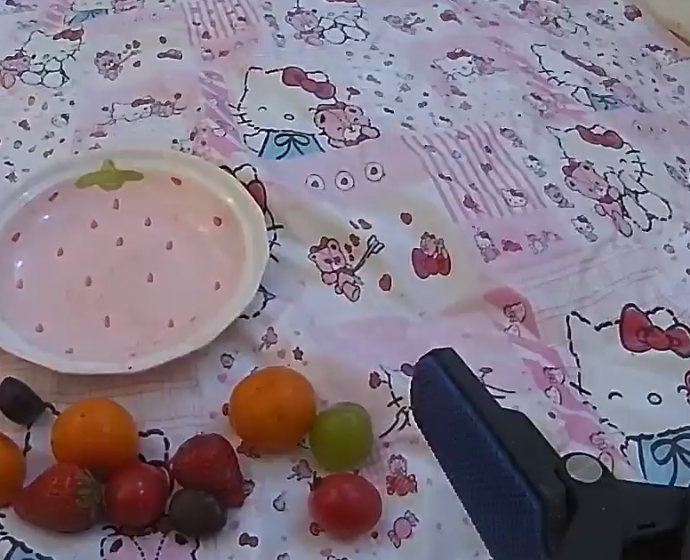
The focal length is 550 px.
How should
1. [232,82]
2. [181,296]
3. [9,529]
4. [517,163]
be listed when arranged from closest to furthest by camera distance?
[9,529] → [181,296] → [517,163] → [232,82]

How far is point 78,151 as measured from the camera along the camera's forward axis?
38.3 cm

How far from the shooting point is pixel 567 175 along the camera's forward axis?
402 mm

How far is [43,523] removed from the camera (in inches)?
8.14

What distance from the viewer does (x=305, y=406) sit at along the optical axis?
0.858 ft

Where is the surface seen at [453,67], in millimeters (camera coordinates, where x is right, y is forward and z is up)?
(116, 507, 201)

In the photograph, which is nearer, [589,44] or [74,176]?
[74,176]

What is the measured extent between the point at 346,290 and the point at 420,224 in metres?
0.071

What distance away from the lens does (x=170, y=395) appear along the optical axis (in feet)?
0.932

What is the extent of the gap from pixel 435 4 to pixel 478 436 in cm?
64.0

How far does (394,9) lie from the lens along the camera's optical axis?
0.593m

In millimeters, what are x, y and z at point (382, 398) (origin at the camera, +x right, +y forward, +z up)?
(21, 280, -61)

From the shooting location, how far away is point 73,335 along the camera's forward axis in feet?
0.979

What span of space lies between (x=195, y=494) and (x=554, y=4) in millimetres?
729

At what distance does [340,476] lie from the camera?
24.1 cm

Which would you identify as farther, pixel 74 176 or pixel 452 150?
pixel 452 150

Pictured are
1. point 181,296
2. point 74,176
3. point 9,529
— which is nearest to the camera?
point 9,529

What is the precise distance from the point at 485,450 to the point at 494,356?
22.7 centimetres

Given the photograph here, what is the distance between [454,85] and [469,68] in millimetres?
42

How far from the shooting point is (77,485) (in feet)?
0.694

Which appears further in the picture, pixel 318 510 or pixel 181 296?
pixel 181 296

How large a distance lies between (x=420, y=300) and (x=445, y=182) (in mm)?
94

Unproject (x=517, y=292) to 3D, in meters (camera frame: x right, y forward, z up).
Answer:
(0.109, 0.334, -0.011)
